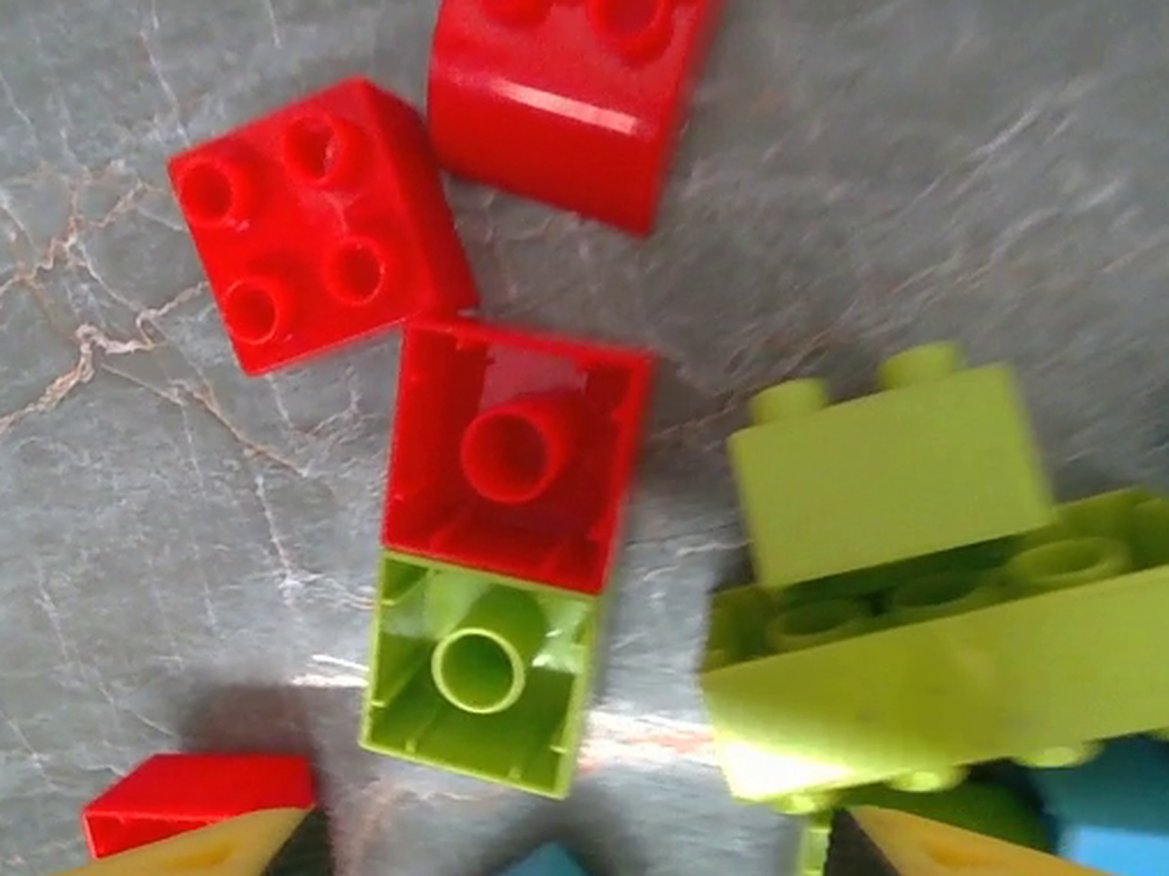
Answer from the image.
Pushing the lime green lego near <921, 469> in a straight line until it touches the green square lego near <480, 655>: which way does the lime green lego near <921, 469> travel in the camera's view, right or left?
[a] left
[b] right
a
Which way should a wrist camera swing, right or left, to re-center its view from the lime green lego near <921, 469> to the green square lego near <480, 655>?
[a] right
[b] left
b
